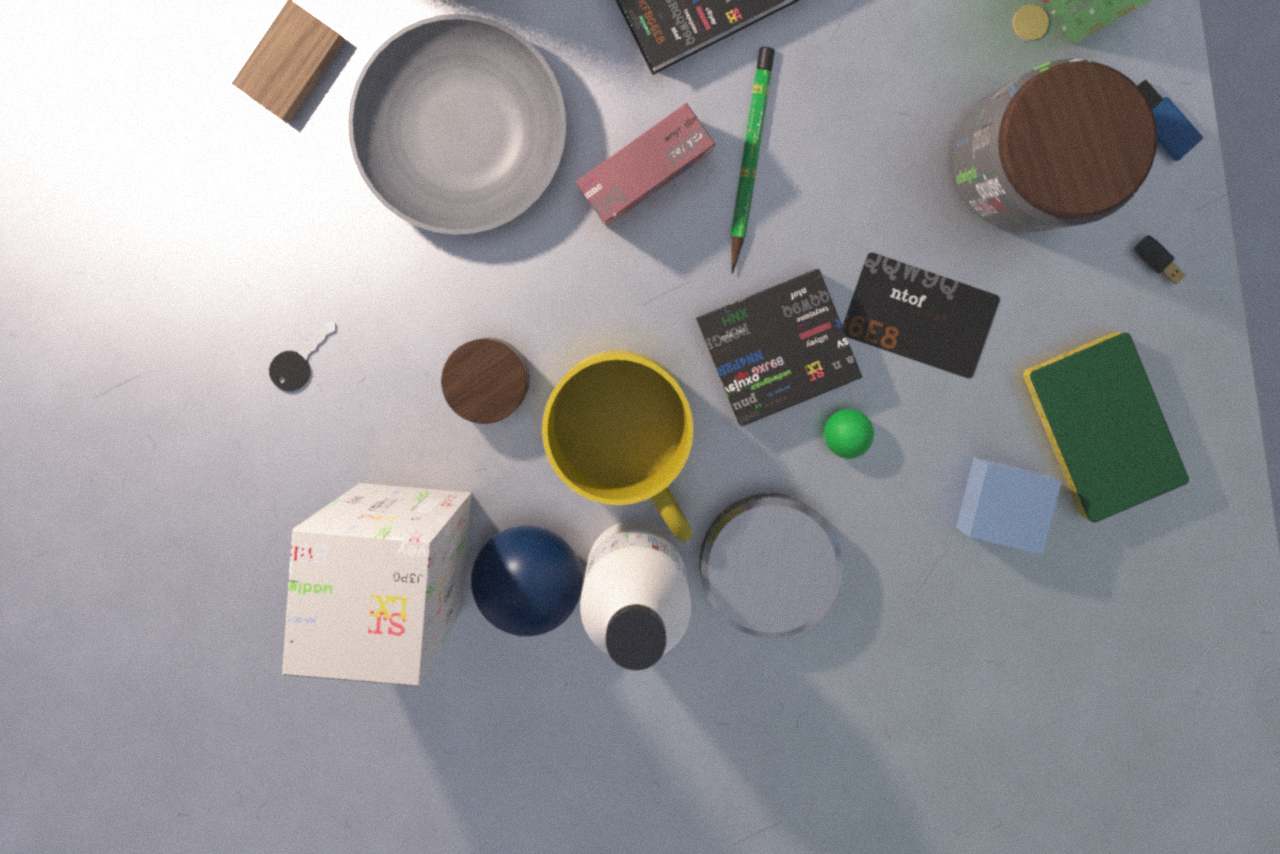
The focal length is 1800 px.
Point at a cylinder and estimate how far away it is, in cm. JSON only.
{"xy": [485, 380], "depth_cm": 106.4}
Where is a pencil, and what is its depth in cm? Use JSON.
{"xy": [751, 151], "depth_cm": 108.4}
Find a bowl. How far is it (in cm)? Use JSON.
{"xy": [456, 124], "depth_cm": 108.7}
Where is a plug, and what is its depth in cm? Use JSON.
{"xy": [1159, 258], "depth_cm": 108.7}
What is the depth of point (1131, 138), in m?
0.955
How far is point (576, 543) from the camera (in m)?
1.110
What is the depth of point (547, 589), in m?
1.048
